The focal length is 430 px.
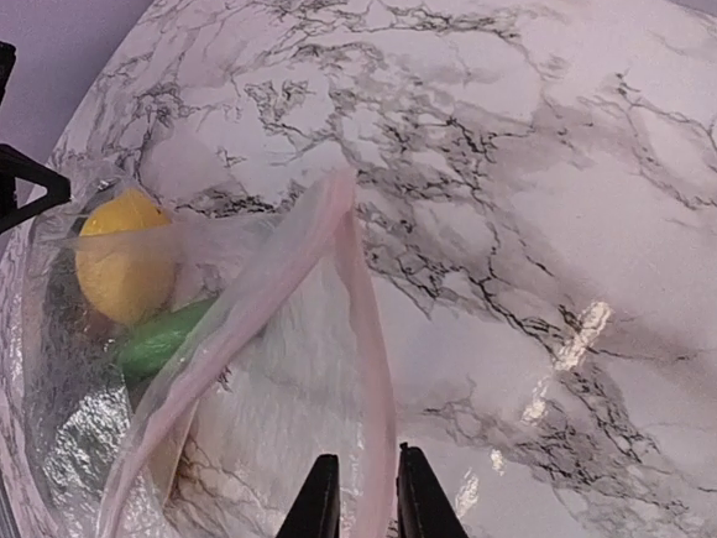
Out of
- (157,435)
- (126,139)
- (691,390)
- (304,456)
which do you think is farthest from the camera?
(126,139)

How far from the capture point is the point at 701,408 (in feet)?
0.391

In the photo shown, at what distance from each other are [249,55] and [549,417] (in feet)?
1.085

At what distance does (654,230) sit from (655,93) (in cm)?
7.2

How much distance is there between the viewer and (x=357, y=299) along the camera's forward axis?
20.3cm

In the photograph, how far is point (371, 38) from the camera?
0.825 ft

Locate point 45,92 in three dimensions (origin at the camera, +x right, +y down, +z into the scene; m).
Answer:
(-0.504, -0.279, 0.514)

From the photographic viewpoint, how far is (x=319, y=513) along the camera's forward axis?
7.0 cm

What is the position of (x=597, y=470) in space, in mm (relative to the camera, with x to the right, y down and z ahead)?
(91, 77, 133)

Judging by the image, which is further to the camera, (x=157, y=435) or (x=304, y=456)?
(x=157, y=435)

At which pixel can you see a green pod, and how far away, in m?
(158,339), 0.256 m

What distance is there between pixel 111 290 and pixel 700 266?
1.052 feet

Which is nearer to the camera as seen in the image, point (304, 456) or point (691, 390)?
point (691, 390)

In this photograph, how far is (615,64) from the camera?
0.171m

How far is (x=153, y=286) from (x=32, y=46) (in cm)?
55.2

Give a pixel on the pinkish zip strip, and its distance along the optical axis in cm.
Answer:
(356, 297), 20.3 cm

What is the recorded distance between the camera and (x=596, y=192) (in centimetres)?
16.2

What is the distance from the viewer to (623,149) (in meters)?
0.160

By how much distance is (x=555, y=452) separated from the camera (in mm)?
143
